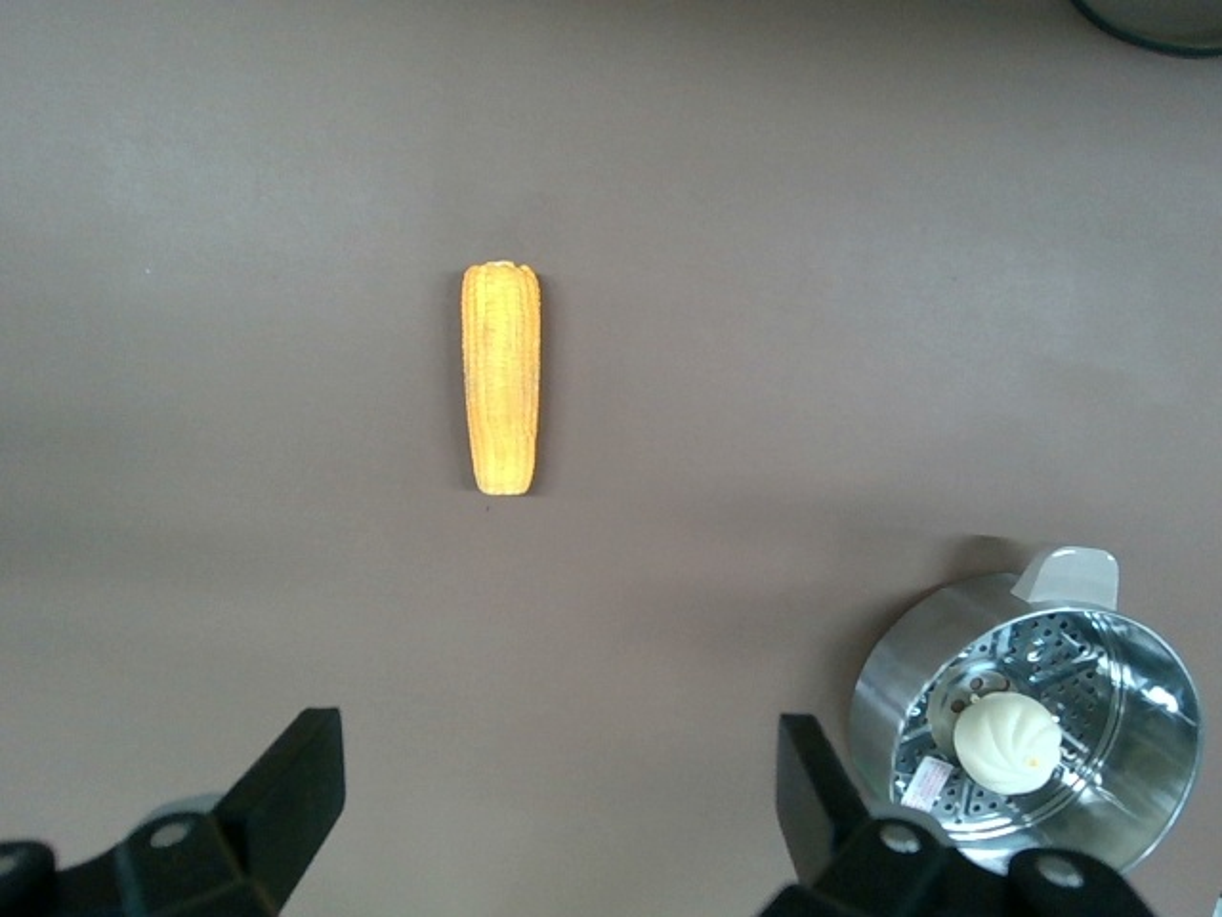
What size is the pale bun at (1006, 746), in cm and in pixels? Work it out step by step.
True size ≈ 7.8 cm
Edge pixels: (1006, 692), (1006, 795)
Size in the image = 795 - 692 = 103 px
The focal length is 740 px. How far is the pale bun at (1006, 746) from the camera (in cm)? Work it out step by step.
Depth = focal length * true size / size in the image = 740 * 7.8 / 103 = 56.0 cm
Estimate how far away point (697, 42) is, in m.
0.490
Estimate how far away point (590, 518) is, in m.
0.545
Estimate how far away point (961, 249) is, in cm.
53.1
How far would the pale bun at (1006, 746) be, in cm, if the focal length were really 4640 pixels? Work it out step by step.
Depth = focal length * true size / size in the image = 4640 * 7.8 / 103 = 351.4 cm
